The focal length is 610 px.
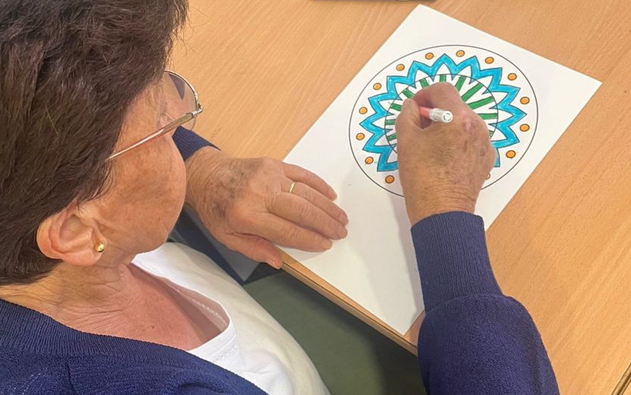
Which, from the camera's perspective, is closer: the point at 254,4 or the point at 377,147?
the point at 377,147

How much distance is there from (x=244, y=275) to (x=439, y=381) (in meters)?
0.50

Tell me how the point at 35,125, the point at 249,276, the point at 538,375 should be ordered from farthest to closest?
the point at 249,276
the point at 538,375
the point at 35,125

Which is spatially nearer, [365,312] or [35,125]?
[35,125]

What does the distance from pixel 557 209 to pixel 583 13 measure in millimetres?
318

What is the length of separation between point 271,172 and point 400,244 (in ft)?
0.66

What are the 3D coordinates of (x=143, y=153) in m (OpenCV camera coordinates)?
(-0.16, -0.04, 0.57)

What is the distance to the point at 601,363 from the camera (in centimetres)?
66

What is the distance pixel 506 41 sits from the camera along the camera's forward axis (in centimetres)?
88

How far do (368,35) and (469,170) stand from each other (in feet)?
1.00

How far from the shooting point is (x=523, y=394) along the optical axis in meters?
0.63

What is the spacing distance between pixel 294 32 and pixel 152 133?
1.60 ft

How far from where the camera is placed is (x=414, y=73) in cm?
89

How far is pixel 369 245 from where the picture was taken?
79 centimetres

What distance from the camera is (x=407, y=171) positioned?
0.79 metres

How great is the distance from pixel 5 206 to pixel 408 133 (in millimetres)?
501

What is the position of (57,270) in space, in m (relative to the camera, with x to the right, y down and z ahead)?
(-0.25, 0.07, 0.60)

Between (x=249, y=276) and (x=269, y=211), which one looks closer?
(x=269, y=211)

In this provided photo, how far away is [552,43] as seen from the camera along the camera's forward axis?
86 cm

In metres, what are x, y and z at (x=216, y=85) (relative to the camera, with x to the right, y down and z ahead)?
(-0.16, -0.18, 0.98)

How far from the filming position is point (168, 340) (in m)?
0.76

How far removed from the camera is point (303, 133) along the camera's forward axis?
0.90m

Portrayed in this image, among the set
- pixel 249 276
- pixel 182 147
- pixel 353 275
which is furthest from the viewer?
pixel 249 276
